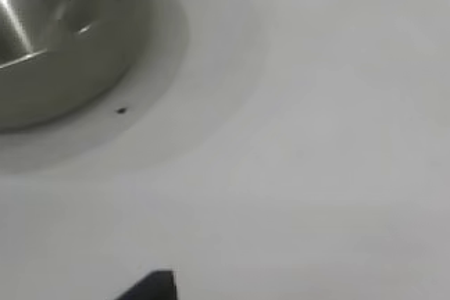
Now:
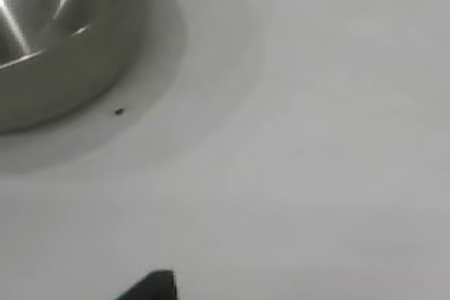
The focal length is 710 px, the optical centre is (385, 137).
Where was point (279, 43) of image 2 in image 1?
[282, 43]
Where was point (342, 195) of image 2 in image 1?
[343, 195]
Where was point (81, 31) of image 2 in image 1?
[84, 30]
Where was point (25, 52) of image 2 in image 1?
[28, 50]
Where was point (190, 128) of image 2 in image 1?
[192, 127]
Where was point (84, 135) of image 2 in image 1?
[86, 134]
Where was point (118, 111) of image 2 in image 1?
[120, 110]
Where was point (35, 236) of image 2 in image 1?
[36, 235]
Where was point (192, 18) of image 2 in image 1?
[194, 18]
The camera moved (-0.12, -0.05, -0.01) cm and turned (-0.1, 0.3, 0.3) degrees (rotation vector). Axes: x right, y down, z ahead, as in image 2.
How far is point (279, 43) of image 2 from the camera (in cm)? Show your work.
In image 1: (282, 43)
Lens distortion: small
With the camera's turn undone = (282, 43) rotated by (0.1, -0.3, -0.3) degrees = (278, 42)
Parallax in x = 278 − 279 = -1 px, too small to triangulate
Depth ≈ 49.0 cm
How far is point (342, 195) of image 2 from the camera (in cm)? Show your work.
In image 1: (343, 195)
Lens distortion: small
With the camera's turn undone = (343, 195) rotated by (0.1, -0.3, -0.3) degrees = (340, 194)
Parallax in x = 340 − 342 = -2 px, too small to triangulate
Depth ≈ 40.7 cm
